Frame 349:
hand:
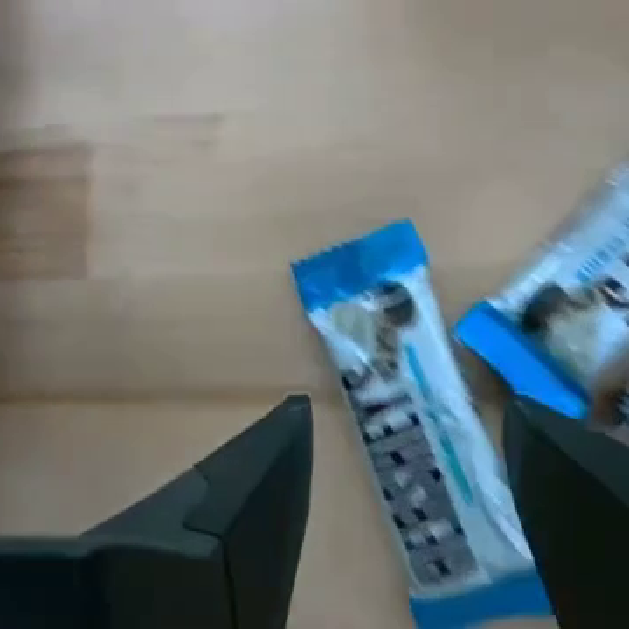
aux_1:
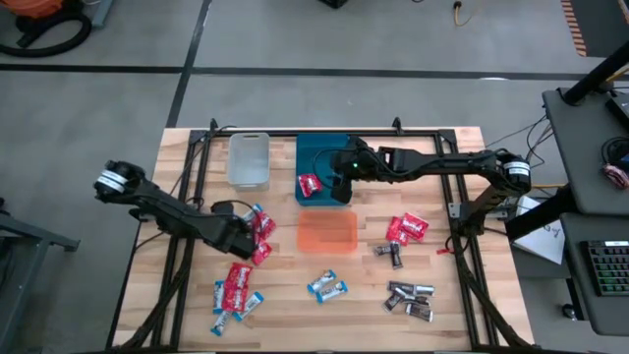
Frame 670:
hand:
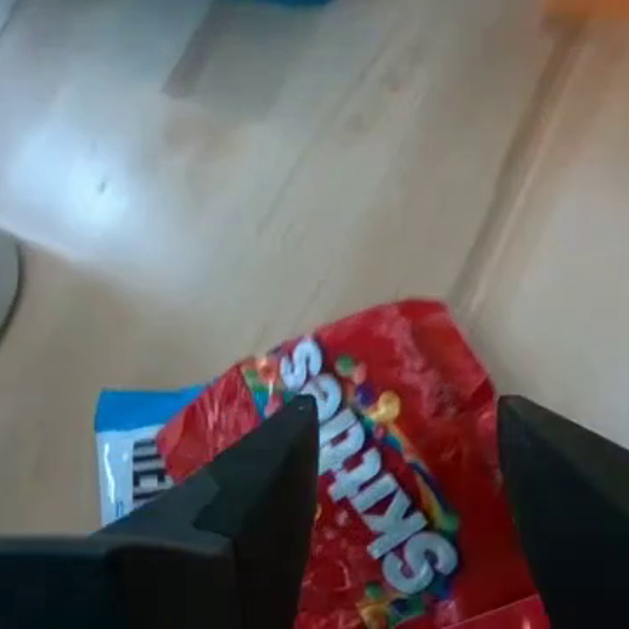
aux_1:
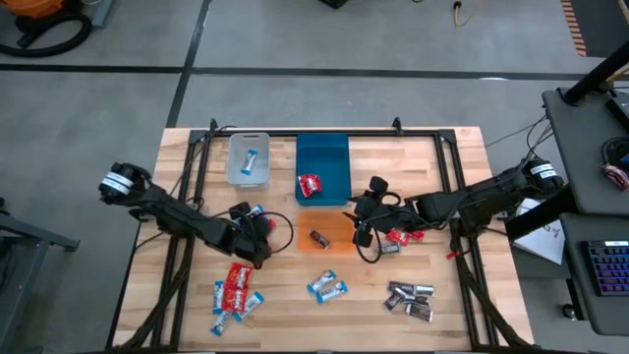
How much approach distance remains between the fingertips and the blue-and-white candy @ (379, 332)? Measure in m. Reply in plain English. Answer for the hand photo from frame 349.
0.024m along the approach axis.

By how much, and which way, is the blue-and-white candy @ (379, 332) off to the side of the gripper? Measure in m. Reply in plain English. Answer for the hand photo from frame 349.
0.005m left, approximately.

